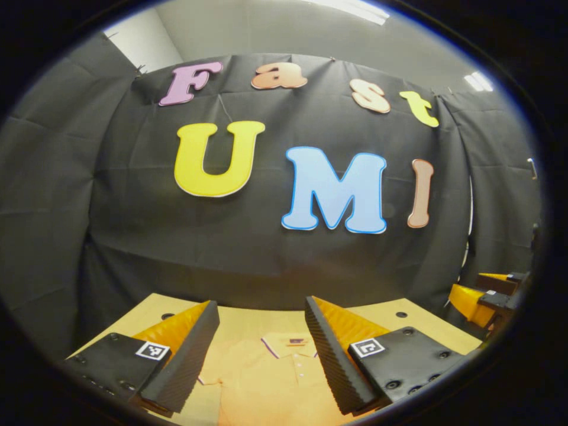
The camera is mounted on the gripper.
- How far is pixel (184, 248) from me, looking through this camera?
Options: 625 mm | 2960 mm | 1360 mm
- 625 mm
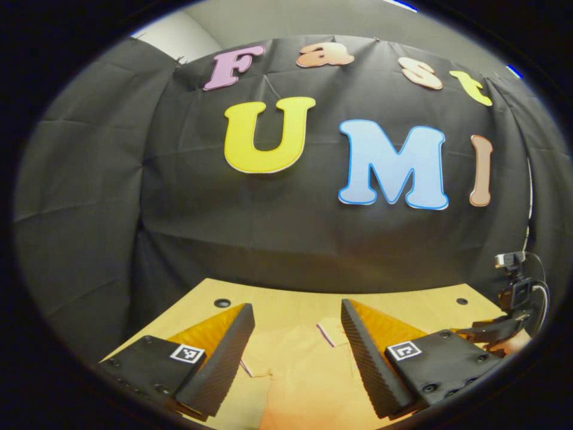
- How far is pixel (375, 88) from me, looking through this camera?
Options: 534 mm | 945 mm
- 534 mm
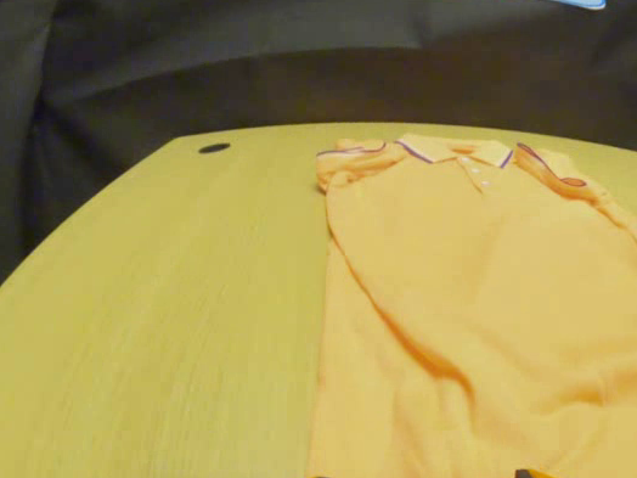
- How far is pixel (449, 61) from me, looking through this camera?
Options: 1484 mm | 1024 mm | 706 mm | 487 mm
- 706 mm
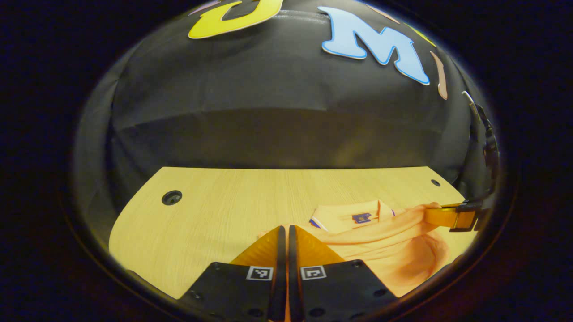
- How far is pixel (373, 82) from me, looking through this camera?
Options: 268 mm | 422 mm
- 268 mm
